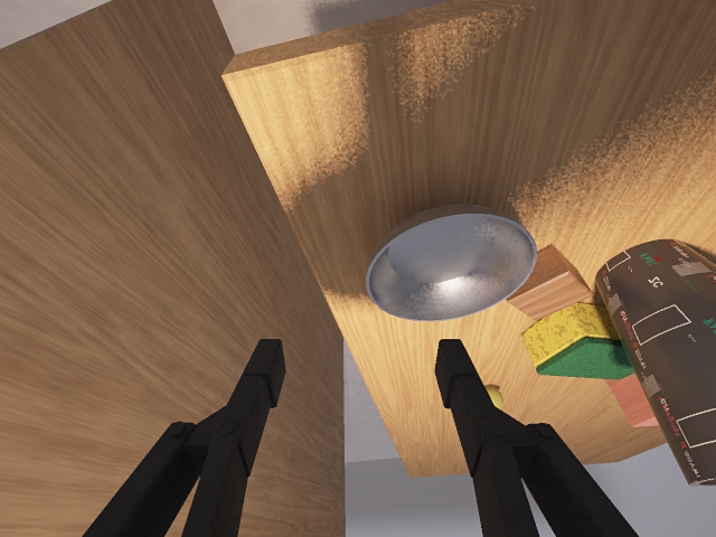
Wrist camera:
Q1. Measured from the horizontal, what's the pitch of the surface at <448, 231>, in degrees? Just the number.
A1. 0

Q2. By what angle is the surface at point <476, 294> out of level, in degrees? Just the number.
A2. 61

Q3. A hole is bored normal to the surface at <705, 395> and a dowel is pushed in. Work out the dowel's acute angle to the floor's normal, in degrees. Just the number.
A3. 84

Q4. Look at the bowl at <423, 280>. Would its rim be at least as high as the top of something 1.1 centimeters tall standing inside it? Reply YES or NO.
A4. YES

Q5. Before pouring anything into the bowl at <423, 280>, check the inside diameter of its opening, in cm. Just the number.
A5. 8.9

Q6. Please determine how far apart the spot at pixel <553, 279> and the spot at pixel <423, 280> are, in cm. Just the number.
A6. 7.7

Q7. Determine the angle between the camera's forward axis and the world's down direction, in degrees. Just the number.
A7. 49

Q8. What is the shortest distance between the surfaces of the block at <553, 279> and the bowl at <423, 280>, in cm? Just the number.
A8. 1.2

